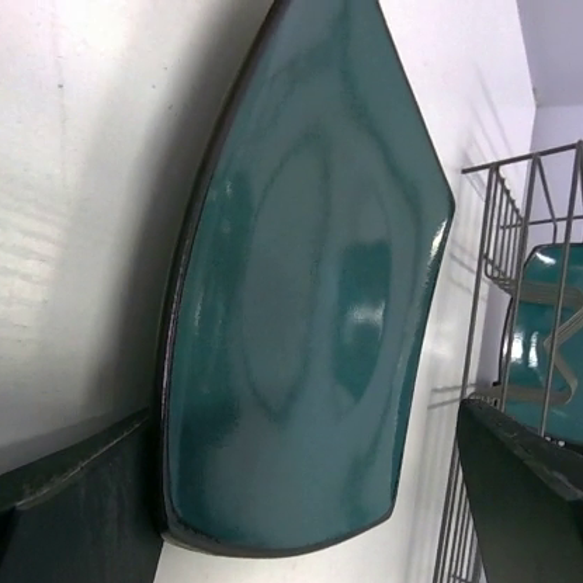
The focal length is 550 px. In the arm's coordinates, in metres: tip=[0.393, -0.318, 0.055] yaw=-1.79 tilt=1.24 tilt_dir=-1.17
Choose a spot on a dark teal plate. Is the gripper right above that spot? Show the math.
Dark teal plate: pixel (311, 249)
Where the gripper would land: (253, 396)
Gap right in the picture ≈ 0.037 m
Gap up in the picture ≈ 0.038 m
Picture right, in the arm's axes = (cos(yaw), sin(yaw)) = (cos(-1.79), sin(-1.79)) = (-0.217, -0.976)
Picture up, in the arm's axes = (-sin(yaw), cos(yaw)) = (0.976, -0.217)
Move = gap right × picture right + gap up × picture up = 0.037 × (-0.217, -0.976) + 0.038 × (0.976, -0.217) = (0.029, -0.044) m
Goal = tip + move = (0.393, -0.318) + (0.029, -0.044) = (0.422, -0.362) m
Length of the move = √(0.029² + (-0.044)²) = 0.053 m
Lined up (within 0.02 m)? 0.053 ≥ 0.02, so no
